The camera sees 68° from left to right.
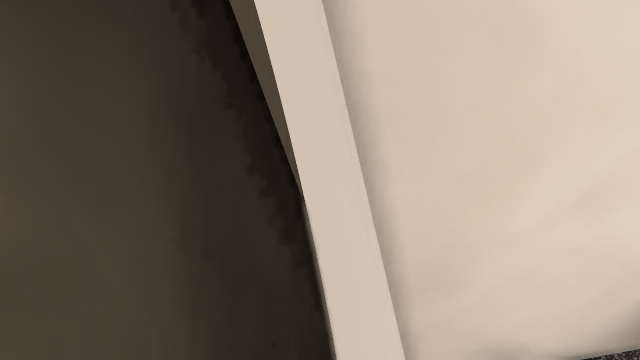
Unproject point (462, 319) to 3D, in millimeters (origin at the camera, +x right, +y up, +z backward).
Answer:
(311, -304, -1026)

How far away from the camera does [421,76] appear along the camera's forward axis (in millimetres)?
609

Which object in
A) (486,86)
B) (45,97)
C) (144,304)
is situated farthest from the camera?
(486,86)

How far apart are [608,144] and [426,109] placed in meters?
0.305

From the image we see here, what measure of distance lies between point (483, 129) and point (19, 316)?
61.4 cm

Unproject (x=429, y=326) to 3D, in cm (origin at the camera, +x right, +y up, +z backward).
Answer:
(24.1, -32.2, -103.5)

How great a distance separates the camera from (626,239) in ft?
2.889

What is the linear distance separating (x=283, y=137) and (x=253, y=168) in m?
0.065

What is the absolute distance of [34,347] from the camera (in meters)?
0.200

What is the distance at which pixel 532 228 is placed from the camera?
2.743ft

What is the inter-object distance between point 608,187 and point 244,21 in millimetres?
644

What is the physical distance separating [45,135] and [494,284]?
35.06 inches

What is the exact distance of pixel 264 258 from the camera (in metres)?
0.622

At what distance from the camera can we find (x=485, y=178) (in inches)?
29.25

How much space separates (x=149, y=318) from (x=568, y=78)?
595 millimetres

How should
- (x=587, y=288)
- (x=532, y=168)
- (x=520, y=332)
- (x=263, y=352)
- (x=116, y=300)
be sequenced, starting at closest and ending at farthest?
(x=116, y=300) → (x=263, y=352) → (x=532, y=168) → (x=587, y=288) → (x=520, y=332)

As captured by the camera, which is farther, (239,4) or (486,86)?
(486,86)

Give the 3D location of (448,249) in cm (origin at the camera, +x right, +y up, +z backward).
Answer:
(23.4, -12.7, -85.7)

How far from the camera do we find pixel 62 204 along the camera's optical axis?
240mm

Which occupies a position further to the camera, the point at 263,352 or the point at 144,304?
the point at 263,352

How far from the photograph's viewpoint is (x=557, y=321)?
1.066 metres

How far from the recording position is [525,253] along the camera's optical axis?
2.900ft

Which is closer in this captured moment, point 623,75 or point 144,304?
point 144,304
